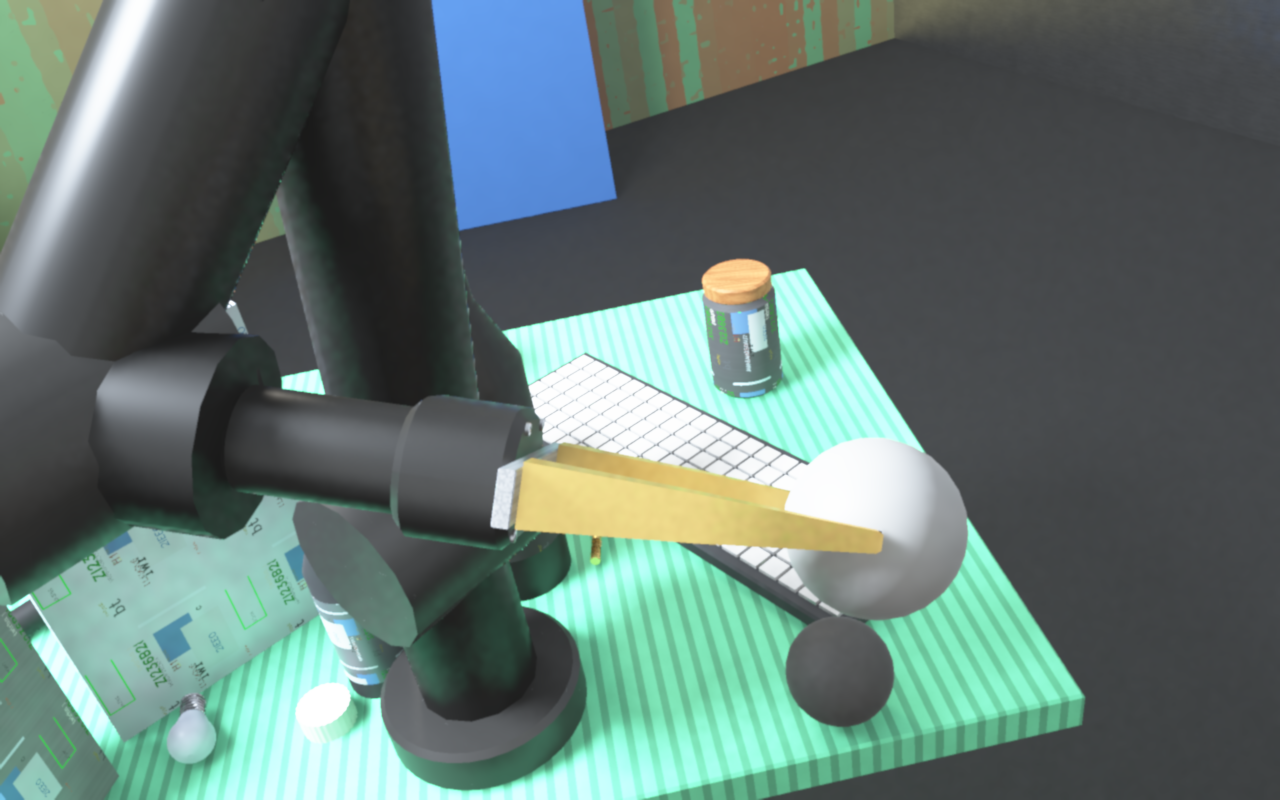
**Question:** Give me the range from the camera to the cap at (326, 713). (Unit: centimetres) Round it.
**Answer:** 72 centimetres

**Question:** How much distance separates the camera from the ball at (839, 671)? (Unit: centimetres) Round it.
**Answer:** 64 centimetres

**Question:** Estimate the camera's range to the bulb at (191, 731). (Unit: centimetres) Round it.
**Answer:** 71 centimetres

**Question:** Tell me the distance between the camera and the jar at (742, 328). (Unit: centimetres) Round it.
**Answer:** 94 centimetres

